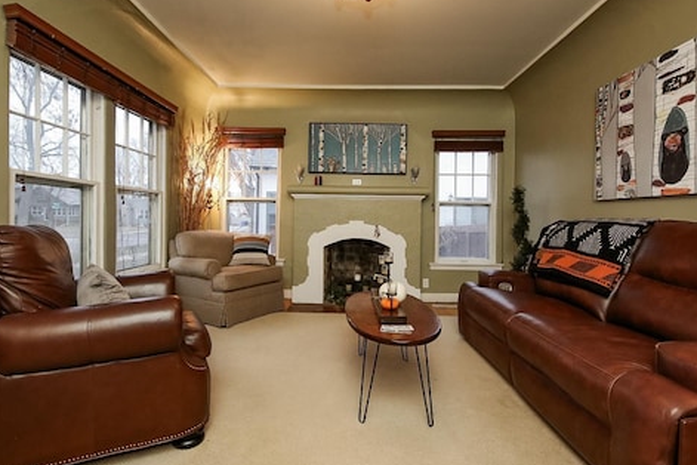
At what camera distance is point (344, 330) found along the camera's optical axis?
11.1ft

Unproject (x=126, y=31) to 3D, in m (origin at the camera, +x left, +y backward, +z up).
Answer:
(1.83, -2.83, 1.65)

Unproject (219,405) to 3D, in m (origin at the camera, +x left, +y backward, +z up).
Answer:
(0.73, -2.01, -0.97)

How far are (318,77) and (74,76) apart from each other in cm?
248

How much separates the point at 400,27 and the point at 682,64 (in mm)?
1986

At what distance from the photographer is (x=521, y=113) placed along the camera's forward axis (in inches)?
171

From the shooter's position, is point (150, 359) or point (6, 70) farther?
point (6, 70)

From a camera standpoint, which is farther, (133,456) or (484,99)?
(484,99)

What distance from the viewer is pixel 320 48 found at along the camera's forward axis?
11.2ft

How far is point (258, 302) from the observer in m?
3.70

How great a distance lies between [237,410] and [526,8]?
354 centimetres

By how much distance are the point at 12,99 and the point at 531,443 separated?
342 centimetres

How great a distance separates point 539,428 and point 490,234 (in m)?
3.23

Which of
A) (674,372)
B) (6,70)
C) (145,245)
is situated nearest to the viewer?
(674,372)

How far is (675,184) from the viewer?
88.7 inches

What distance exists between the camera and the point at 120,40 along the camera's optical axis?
279cm

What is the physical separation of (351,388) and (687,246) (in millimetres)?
2024

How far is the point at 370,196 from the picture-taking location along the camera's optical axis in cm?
452

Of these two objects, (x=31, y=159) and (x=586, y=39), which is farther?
(x=586, y=39)

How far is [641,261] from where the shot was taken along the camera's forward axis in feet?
6.97

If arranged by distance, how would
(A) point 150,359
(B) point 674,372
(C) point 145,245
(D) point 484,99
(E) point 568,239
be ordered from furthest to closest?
(D) point 484,99 → (C) point 145,245 → (E) point 568,239 → (A) point 150,359 → (B) point 674,372

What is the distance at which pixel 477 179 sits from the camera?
4.78 m

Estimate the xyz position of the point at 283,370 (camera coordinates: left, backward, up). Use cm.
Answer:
(46, -247, -96)
